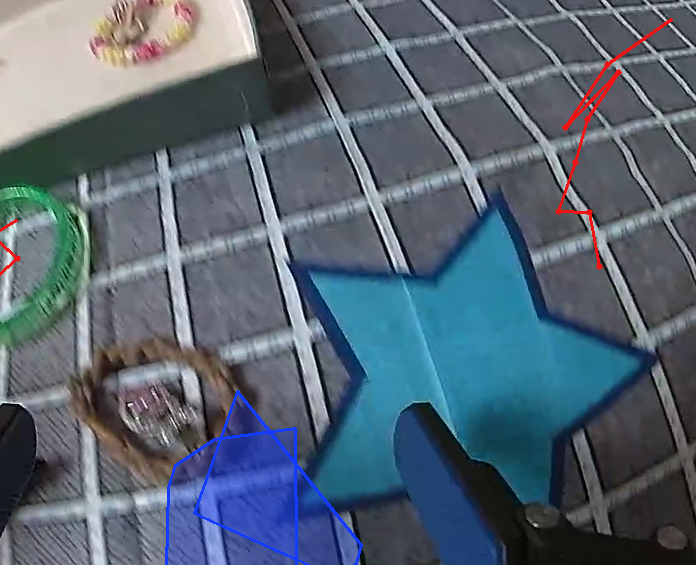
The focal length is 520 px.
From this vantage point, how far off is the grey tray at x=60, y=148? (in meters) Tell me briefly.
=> It's about 0.187 m away.
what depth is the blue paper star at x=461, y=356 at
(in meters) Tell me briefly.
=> Its depth is about 0.163 m.
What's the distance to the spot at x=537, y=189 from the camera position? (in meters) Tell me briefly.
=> Estimated at 0.192 m.
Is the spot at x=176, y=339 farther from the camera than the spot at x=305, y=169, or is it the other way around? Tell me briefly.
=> The more distant is the spot at x=305, y=169.
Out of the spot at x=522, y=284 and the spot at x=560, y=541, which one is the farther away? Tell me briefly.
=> Looks like the spot at x=522, y=284.
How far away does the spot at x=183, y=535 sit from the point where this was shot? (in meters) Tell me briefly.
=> About 0.138 m from the camera.
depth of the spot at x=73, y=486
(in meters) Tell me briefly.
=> The spot at x=73, y=486 sits about 0.144 m away.
